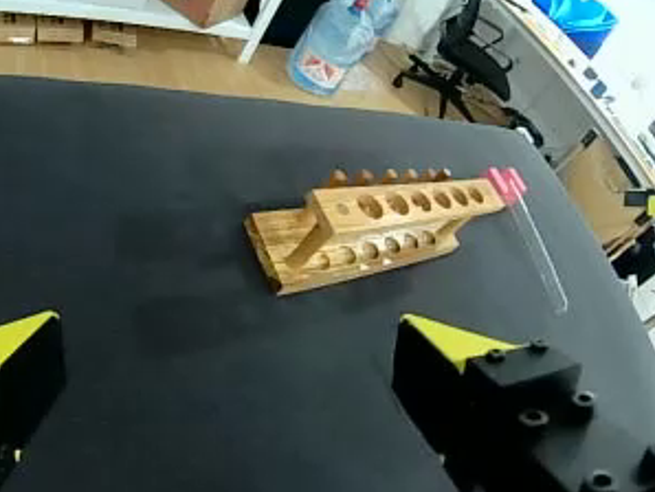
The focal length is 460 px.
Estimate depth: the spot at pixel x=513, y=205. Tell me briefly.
Roughly 670 millimeters.

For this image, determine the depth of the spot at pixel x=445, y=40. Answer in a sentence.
The spot at pixel x=445, y=40 sits about 2196 millimeters away.

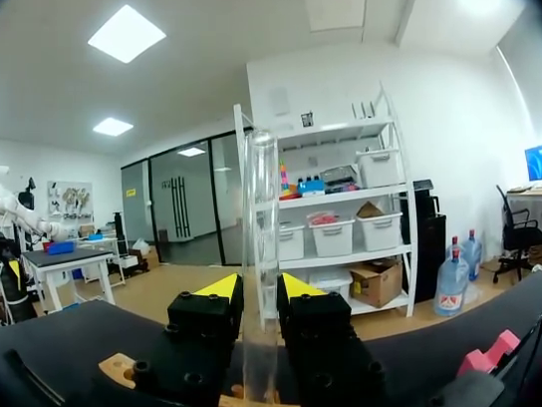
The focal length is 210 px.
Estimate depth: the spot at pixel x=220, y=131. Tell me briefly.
Roughly 3436 millimeters.

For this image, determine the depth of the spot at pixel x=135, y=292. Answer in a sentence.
The spot at pixel x=135, y=292 sits about 2242 millimeters away.

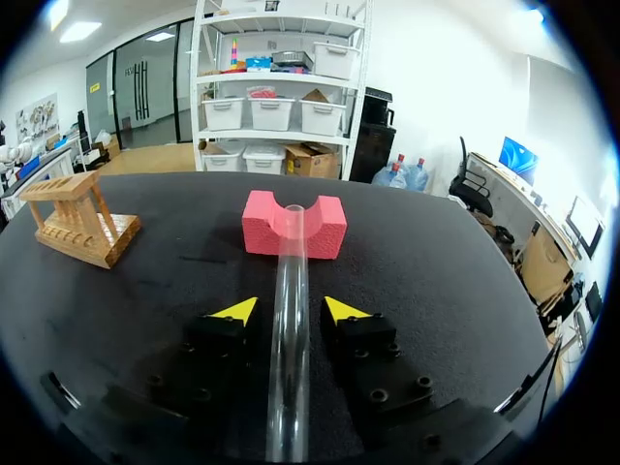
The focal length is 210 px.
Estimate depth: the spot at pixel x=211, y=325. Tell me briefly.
Roughly 73 millimeters.

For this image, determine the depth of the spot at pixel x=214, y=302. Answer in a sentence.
The spot at pixel x=214, y=302 sits about 131 millimeters away.

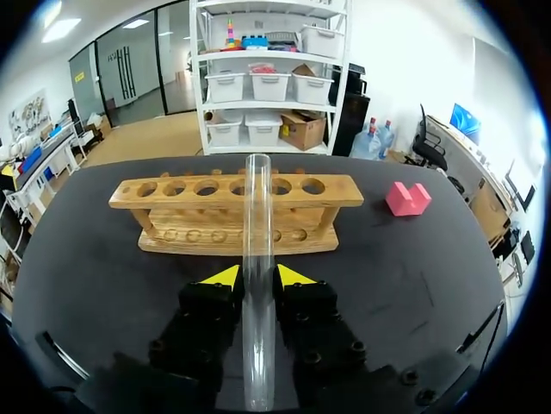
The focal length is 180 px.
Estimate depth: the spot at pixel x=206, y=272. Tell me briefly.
Roughly 177 millimeters.

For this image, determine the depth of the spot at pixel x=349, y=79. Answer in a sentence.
The spot at pixel x=349, y=79 sits about 1361 millimeters away.

